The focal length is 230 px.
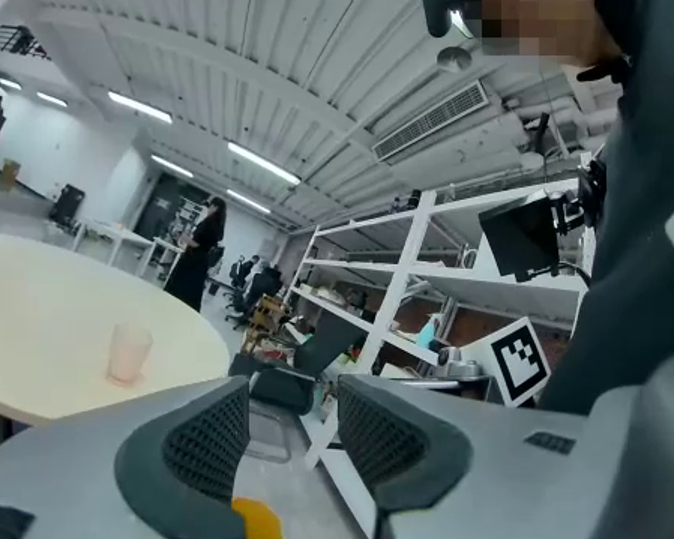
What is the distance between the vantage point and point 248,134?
3158mm

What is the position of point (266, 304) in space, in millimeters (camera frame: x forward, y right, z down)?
(3060, -980, 494)

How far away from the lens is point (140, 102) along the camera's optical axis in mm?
2117

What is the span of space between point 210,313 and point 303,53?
3.944m

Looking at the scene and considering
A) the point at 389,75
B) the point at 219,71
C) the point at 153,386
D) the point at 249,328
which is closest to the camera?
the point at 153,386

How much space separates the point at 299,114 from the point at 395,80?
1.309 meters

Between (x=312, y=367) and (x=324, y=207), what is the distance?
156.25 inches

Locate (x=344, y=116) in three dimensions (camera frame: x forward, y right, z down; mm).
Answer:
(2216, 135, -1664)

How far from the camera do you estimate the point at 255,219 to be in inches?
191.69

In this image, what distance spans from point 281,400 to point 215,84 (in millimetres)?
3536

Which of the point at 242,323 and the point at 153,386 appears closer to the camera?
the point at 153,386

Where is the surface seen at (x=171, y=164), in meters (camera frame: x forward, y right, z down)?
(4.189, -3.835, -2.546)

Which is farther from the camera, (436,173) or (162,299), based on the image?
(436,173)

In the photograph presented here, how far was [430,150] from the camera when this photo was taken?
1.892m

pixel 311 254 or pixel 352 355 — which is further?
pixel 311 254

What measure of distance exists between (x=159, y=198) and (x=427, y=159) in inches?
218.32

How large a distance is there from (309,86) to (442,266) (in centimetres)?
218.5

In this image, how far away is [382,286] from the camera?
256.2 centimetres

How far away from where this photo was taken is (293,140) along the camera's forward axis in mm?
3024

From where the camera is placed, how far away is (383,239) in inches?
95.79

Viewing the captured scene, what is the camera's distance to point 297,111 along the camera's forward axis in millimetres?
2407

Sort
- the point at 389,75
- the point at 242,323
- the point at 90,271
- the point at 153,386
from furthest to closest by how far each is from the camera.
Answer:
the point at 242,323 > the point at 389,75 > the point at 90,271 > the point at 153,386

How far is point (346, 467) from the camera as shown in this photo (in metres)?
1.157
